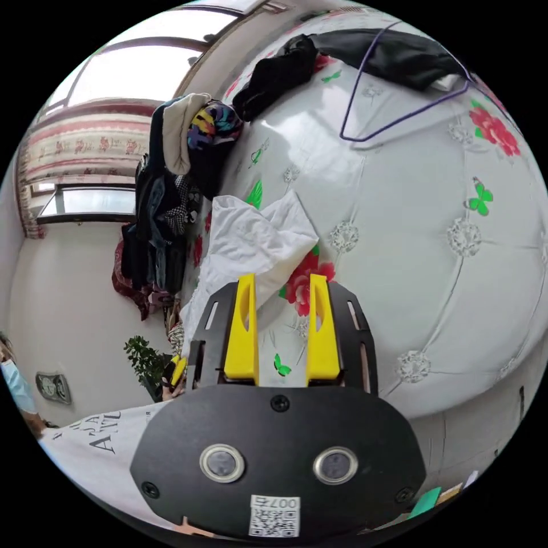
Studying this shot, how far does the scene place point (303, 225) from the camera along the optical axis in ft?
0.567

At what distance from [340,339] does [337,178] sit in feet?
0.518

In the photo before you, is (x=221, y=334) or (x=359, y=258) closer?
(x=221, y=334)

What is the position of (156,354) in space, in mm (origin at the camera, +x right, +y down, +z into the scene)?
(-775, 478, 809)

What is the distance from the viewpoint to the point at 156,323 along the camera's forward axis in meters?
1.146

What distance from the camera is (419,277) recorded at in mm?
91

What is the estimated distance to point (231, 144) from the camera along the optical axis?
1.144 feet

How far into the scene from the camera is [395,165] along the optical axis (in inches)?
3.79

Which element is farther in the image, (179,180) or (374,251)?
(179,180)

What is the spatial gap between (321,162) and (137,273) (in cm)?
91.3

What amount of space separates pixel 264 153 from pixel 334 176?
0.176 meters

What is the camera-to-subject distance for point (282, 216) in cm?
19.7

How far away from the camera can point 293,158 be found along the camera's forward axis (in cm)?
18.8

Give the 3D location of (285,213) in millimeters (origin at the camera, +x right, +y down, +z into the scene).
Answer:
(13, -86, 194)

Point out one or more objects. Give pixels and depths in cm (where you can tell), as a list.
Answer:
- pale quilted bedspread [411, 239]: 9.6 cm
- purple hanger [399, 108]
- white short sleeve [252, 242]

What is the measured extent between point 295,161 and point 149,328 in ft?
5.046

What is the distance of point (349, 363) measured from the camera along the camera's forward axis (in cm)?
6.1

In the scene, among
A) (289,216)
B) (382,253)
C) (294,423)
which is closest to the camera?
(294,423)
